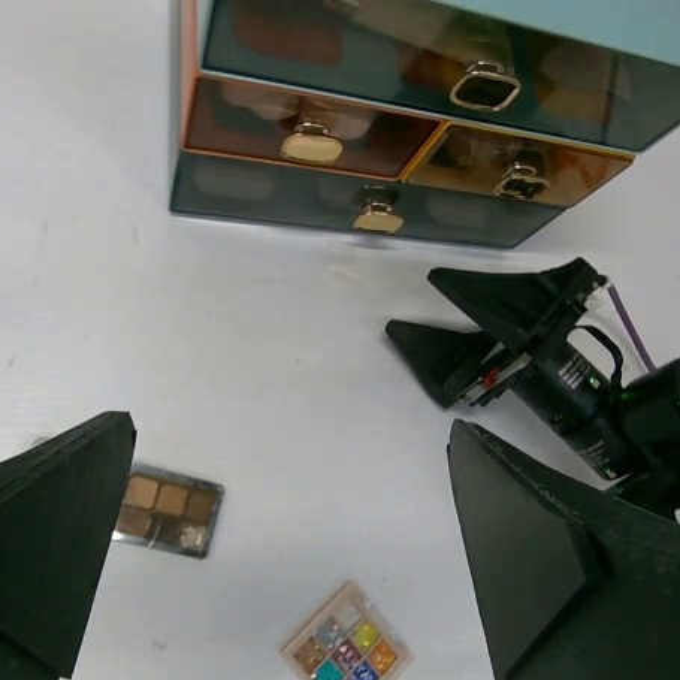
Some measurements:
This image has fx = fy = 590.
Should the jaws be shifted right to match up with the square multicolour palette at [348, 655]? Yes.
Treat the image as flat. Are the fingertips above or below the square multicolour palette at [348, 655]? Above.
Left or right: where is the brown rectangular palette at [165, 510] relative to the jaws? Left.
